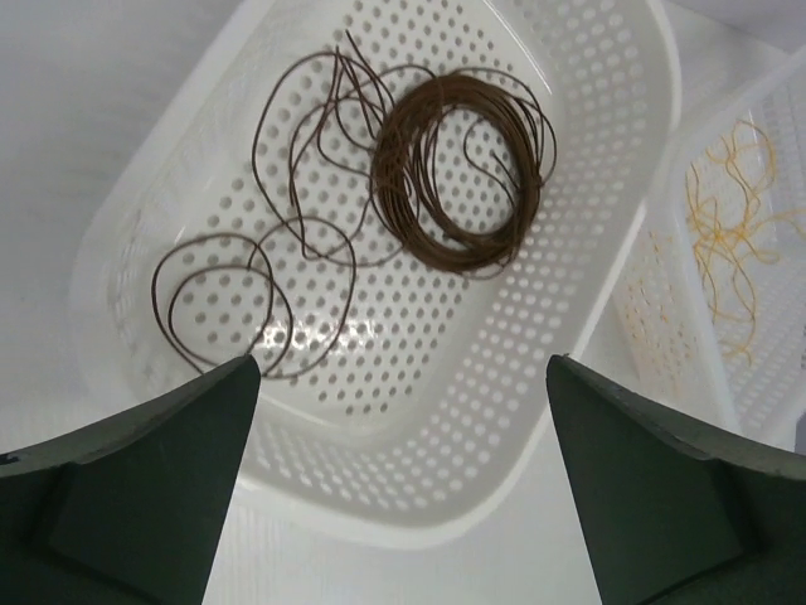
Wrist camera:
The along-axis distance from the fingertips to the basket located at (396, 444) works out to 0.054 meters.
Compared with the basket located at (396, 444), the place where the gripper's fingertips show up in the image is higher.
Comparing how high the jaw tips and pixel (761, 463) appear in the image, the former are higher.
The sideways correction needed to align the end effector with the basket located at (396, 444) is 0.005 meters left.
